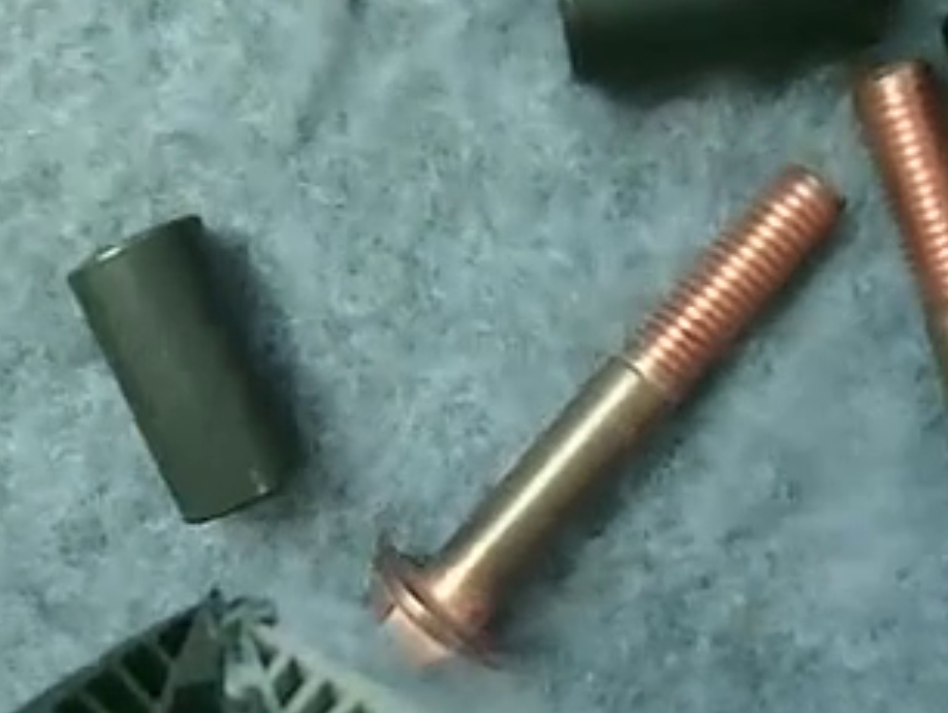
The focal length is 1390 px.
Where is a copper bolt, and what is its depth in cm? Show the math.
Location: (438, 602)
Edge pixels: (397, 638), (789, 169)
Size in the image = √((789 - 397)² + (638 - 169)²) = 611 px
Actual size ≈ 7.0 cm
Depth = focal length · actual size / size in the image = 1390 · 7.0 / 611 = 15.9 cm
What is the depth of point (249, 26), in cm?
17.1
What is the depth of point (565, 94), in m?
0.165
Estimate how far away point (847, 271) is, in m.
0.163
